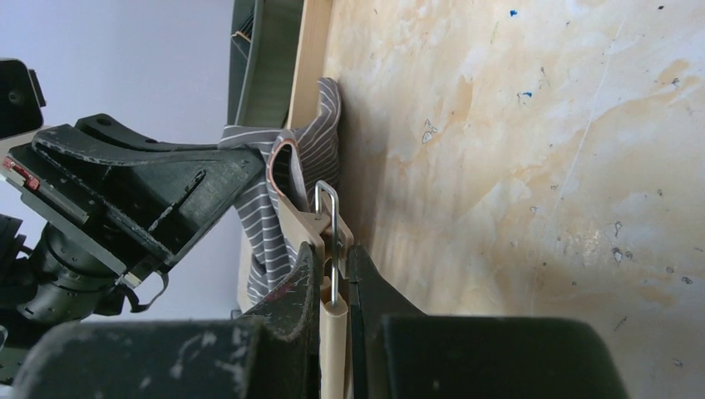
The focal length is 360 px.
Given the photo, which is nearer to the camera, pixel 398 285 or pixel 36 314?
pixel 398 285

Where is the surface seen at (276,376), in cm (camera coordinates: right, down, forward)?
(-0.8, 1.9, 3.9)

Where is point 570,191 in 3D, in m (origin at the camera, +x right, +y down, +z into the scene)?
(0.066, -0.003, 0.108)

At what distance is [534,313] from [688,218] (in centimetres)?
5.1

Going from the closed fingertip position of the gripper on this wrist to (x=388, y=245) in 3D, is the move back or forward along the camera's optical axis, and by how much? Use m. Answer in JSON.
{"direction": "forward", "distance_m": 0.056}

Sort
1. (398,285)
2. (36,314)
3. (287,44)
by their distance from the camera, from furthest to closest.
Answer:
(287,44) → (36,314) → (398,285)

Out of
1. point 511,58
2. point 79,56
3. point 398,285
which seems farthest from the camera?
point 79,56

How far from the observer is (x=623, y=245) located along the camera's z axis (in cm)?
9.4

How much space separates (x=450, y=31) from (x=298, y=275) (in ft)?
0.440

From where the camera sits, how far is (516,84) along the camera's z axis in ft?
0.427

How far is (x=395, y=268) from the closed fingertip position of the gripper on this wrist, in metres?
0.057

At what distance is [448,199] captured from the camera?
0.160 m

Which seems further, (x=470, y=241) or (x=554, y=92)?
(x=470, y=241)

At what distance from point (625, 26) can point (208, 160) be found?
0.187 meters

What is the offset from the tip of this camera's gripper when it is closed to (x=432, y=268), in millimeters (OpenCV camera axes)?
(41, 10, 18)

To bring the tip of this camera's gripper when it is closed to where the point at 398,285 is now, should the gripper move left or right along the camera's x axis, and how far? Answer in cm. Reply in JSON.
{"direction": "right", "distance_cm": 2.8}

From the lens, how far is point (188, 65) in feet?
2.504

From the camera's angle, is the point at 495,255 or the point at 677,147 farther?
the point at 495,255

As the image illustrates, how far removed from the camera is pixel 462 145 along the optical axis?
15.4 centimetres

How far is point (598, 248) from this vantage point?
0.100 m

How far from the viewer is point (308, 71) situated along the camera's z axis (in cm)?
33.7

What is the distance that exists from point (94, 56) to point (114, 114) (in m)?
0.113

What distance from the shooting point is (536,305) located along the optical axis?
0.381 feet

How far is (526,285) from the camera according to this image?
0.120 meters

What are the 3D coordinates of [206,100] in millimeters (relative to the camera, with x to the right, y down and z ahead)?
(-319, -220, 781)

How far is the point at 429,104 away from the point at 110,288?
9.74 inches

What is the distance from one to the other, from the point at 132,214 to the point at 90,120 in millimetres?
68
